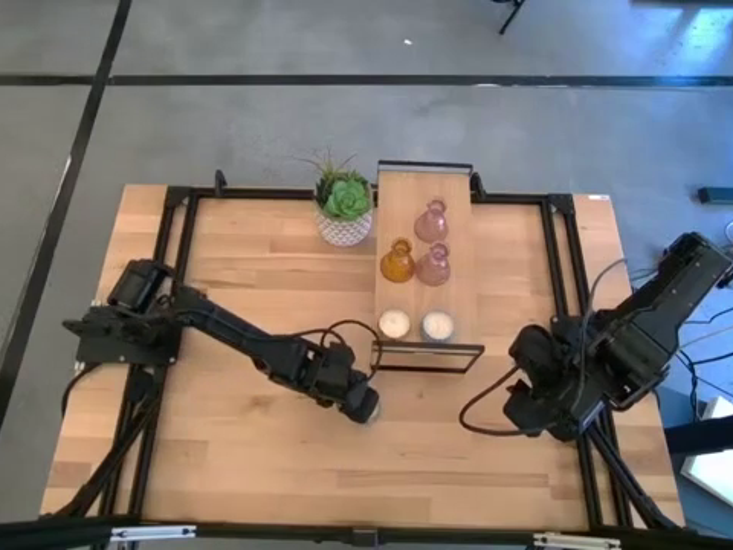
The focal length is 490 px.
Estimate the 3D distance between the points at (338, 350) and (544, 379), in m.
0.378
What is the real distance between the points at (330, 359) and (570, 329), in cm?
41.8
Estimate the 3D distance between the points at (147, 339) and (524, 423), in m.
0.670
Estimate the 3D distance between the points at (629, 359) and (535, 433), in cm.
18.9
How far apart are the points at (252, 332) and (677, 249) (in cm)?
62.6
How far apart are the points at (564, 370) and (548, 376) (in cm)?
2.6
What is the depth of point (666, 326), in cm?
57.3
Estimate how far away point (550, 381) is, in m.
0.688
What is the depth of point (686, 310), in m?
0.588
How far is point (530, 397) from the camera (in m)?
0.689
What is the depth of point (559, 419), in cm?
59.1
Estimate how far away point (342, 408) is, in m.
0.917
